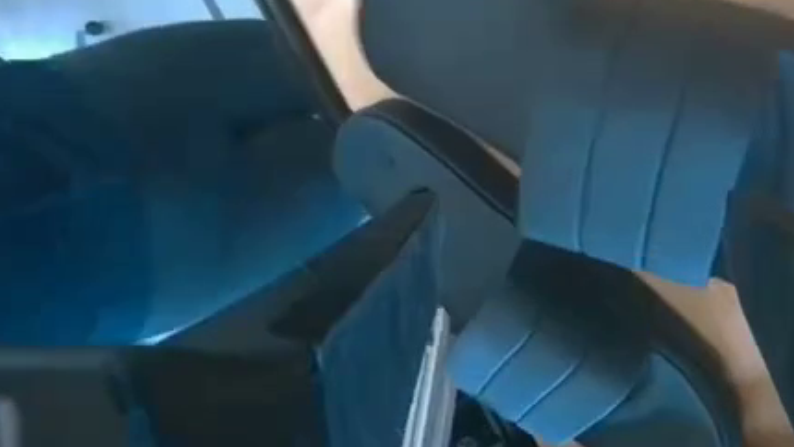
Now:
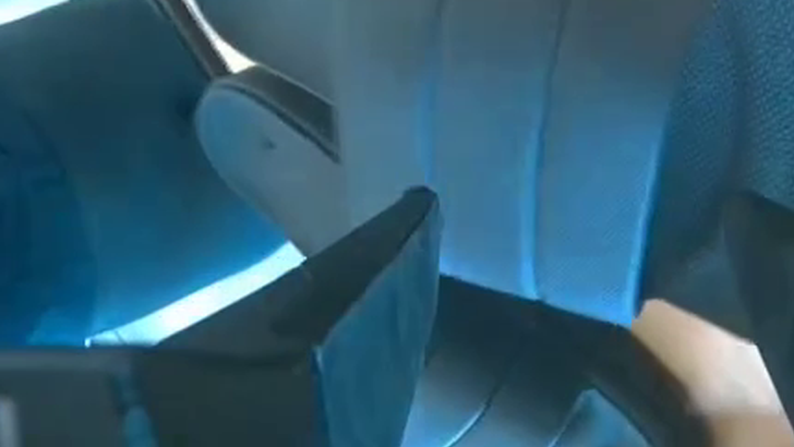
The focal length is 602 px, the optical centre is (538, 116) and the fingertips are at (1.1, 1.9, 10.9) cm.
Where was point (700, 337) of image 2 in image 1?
[734, 318]
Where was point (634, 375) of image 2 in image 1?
[688, 348]
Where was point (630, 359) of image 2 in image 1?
[682, 334]
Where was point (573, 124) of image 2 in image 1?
[684, 156]
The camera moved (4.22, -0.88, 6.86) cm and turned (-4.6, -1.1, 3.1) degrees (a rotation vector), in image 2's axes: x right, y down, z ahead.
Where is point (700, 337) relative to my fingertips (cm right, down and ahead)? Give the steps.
Same point in image 1: (734, 318)
Lens distortion: small
Without the rotation = (734, 318) rotated by (4.6, 1.1, -3.1) degrees = (751, 256)
Shift in y = 256 - 337 = -81 px
Pixels from centre = 256 - 116 = 140 px
Depth = (focal length · move down - pixels from centre · move ahead) / shift = (602 · (-0.88) - 140 · 6.86) / (-81) = (-529.76 - 960.4) / (-81) = -1490.16 / (-81) = 18.4 cm
Right of the camera = (x - centre x) · depth / focal length = (700 - 538) · 18.4 / 602 = 5.0 cm
Down from the camera = (y - centre y) · depth / focal length = (337 - 116) · 18.4 / 602 = 6.8 cm
Offset = (right, down, depth) - fingertips = (5.0, 6.8, 18.4) - (1.1, 1.9, 10.9) = (3.9, 4.9, 7.5) cm
Would closing now pinch that exact spot? no
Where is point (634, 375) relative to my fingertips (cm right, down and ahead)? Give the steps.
Same point in image 1: (688, 348)
Lens distortion: small
Without the rotation = (688, 348) rotated by (4.6, 1.1, -3.1) degrees = (707, 287)
Shift in y = 287 - 375 = -88 px
Pixels from centre = 287 - 116 = 171 px
Depth = (focal length · move down - pixels from centre · move ahead) / shift = (602 · (-0.88) - 171 · 6.86) / (-88) = (-529.76 - 1173.06) / (-88) = -1702.82 / (-88) = 19.4 cm
Right of the camera = (x - centre x) · depth / focal length = (634 - 538) · 19.4 / 602 = 3.1 cm
Down from the camera = (y - centre y) · depth / focal length = (375 - 116) · 19.4 / 602 = 8.3 cm
Offset = (right, down, depth) - fingertips = (3.1, 8.3, 19.4) - (1.1, 1.9, 10.9) = (2.0, 6.4, 8.5) cm
Would closing now pinch that exact spot? no
